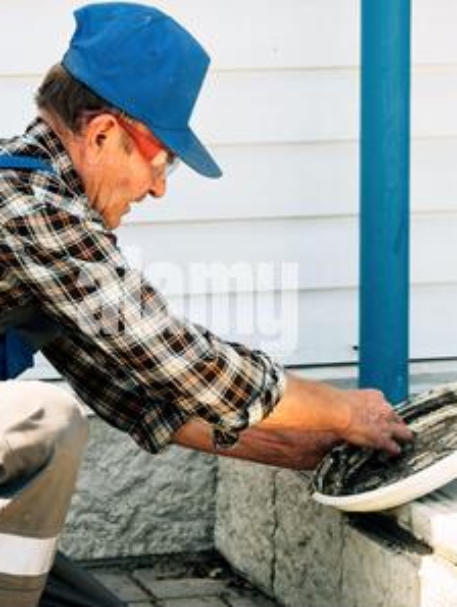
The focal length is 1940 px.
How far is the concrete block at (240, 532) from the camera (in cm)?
509.4
